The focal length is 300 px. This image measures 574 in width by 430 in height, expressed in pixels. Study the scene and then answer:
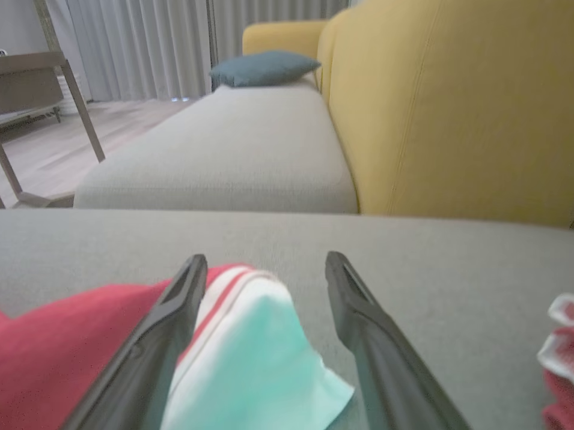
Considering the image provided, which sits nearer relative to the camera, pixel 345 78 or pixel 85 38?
pixel 345 78

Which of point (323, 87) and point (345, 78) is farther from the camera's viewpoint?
point (323, 87)

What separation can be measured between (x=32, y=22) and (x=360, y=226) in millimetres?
3840

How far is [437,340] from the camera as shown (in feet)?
0.634

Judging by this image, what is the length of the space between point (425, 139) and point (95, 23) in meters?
4.172

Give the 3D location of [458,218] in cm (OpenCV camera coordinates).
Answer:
(25.1, 0.6, 45.4)

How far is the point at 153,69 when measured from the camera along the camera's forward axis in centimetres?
341.7

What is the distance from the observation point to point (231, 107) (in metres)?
1.012

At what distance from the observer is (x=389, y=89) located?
1.464 feet

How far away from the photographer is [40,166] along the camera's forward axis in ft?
5.300

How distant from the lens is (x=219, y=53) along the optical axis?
334.1cm

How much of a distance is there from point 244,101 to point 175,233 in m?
0.925

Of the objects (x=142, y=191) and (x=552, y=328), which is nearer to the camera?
(x=552, y=328)

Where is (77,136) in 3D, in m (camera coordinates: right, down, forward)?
(-1.615, -0.615, 2.179)

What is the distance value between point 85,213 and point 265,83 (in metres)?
1.324

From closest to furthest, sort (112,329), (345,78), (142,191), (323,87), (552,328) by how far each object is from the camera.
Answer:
(112,329), (552,328), (142,191), (345,78), (323,87)

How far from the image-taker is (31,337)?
111mm

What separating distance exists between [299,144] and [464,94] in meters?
0.333

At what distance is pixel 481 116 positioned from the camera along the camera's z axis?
1.279ft

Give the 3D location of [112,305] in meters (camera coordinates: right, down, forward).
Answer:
(-0.081, 0.042, 0.128)

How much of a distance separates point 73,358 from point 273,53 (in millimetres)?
1816

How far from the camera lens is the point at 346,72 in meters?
0.869

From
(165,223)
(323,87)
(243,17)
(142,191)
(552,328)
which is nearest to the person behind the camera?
(552,328)
